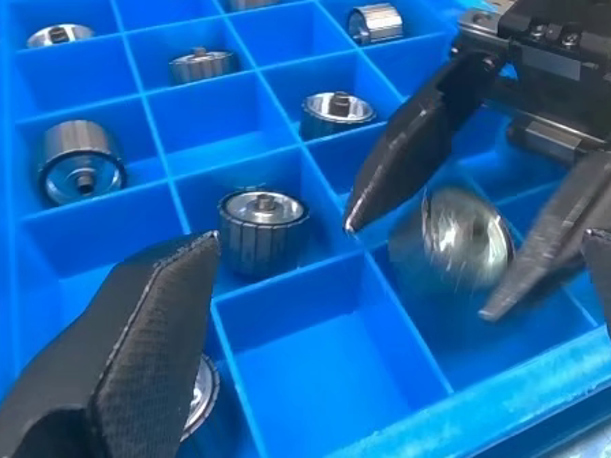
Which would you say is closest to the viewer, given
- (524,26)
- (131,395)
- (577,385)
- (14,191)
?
(131,395)

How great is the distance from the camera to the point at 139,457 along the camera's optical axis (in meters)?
0.07

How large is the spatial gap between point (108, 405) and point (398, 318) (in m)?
0.12

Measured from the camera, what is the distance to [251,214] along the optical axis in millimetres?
204

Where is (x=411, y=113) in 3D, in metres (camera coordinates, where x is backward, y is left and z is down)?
(-0.180, -0.036, -0.039)

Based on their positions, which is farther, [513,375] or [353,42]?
[353,42]

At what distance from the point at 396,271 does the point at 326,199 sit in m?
0.04

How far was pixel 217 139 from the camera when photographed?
0.869 feet

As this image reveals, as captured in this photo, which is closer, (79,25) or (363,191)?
(363,191)

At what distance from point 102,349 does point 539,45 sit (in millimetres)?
152

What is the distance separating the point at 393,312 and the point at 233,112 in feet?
0.45

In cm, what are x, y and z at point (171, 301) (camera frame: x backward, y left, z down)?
(-8.1, 1.9, 1.1)

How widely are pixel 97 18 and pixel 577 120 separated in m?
0.26

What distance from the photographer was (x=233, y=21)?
28.2 cm

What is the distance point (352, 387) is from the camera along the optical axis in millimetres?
183

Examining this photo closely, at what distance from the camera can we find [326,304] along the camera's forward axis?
19.4 centimetres

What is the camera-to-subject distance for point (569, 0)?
6.31 inches

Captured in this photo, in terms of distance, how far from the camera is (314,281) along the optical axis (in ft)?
0.60

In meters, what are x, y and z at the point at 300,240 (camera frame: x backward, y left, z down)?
(-0.205, 0.001, 0.004)

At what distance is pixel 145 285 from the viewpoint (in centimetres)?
7.6

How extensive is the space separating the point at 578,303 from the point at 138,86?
0.20m

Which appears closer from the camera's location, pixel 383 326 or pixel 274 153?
pixel 383 326

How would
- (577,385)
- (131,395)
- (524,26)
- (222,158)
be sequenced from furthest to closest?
(222,158) → (524,26) → (577,385) → (131,395)
